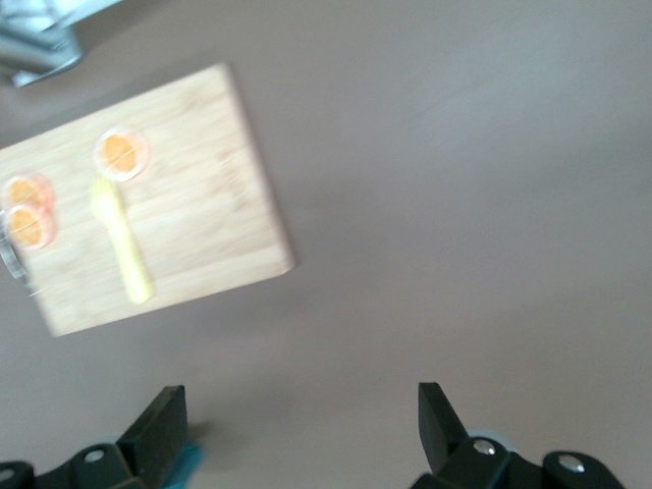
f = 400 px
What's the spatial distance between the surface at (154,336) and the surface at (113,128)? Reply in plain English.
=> Around 262 mm.
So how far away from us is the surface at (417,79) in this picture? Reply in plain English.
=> It's about 411 mm away.
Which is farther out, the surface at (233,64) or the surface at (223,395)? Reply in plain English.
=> I'd go with the surface at (223,395).
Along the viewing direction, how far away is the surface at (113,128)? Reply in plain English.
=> About 448 mm.
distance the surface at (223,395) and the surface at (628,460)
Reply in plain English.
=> Around 512 mm, point to point.
